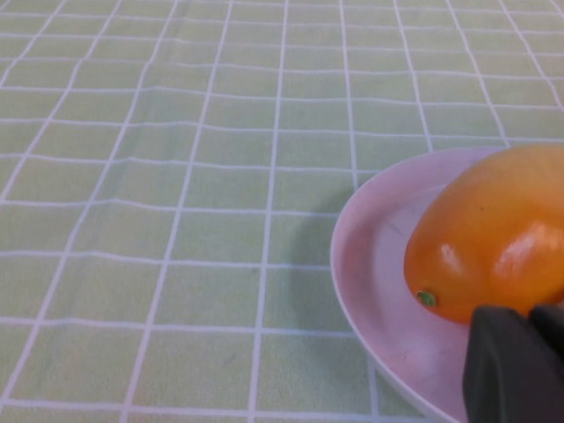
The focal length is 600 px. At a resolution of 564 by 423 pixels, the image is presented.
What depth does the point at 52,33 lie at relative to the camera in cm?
48.2

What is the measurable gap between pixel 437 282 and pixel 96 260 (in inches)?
6.36

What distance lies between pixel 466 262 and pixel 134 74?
0.29 meters

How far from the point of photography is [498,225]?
0.23 metres

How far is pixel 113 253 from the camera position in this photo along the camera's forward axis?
295 mm

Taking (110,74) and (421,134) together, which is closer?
(421,134)

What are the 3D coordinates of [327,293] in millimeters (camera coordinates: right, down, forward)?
(21, 38, 276)

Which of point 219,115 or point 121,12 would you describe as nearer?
point 219,115

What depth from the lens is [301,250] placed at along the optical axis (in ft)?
0.97

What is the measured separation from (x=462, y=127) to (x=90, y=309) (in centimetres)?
24.9

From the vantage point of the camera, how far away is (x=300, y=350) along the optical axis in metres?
0.25

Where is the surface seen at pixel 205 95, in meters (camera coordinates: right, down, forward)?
(-0.052, -0.079, 0.410)

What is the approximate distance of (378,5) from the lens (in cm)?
52.9

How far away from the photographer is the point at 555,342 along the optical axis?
0.09 m

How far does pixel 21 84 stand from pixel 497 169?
32.6 cm

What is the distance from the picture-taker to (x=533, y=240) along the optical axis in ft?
0.73

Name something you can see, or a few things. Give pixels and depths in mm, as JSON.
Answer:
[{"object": "pink plate", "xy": [373, 276], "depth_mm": 280}, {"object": "mango", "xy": [507, 235], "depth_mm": 223}]

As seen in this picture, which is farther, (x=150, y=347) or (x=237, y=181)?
(x=237, y=181)
